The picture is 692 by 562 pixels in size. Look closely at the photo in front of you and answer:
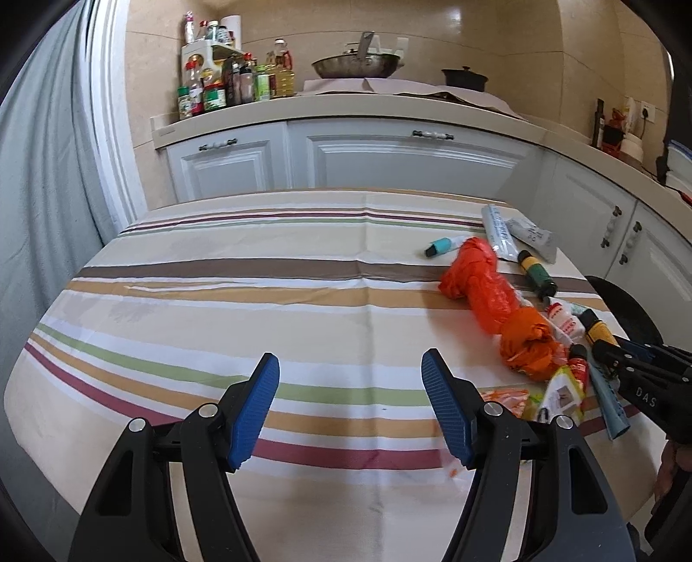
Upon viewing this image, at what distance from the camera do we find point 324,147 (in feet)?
2.128

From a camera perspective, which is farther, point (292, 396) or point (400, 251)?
point (400, 251)

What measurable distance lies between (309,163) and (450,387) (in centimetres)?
72.6

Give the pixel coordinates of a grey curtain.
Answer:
(43, 195)

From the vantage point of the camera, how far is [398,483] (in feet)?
0.365

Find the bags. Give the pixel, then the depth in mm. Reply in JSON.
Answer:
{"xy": [489, 285], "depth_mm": 179}

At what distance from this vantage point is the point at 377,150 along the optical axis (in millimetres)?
657

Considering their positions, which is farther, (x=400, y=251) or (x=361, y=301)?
(x=400, y=251)

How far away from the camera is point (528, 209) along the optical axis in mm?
762

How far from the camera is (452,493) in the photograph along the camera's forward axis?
10.3 cm

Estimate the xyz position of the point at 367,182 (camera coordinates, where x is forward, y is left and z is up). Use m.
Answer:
(0.720, -0.052, 0.311)

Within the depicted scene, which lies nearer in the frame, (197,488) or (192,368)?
(197,488)

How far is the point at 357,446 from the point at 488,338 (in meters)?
0.130

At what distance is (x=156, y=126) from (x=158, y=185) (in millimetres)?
194

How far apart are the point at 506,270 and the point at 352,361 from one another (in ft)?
0.670

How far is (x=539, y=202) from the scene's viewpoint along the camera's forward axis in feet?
2.311

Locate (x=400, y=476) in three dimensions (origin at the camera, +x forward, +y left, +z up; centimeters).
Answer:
(11.4, -2.7, -9.9)

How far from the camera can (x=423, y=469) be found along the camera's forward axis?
0.381 feet

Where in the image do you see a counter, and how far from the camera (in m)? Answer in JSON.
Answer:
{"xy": [346, 108], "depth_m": 0.564}

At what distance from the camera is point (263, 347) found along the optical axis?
0.600ft
